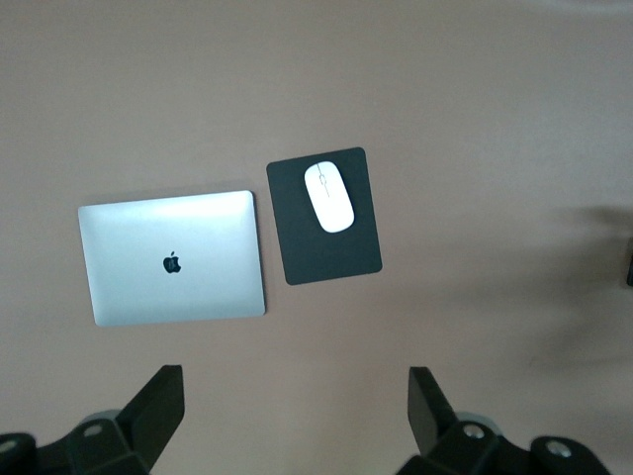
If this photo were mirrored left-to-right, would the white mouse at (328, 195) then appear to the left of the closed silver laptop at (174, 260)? yes
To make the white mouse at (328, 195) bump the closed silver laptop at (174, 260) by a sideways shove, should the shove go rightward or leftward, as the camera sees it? leftward
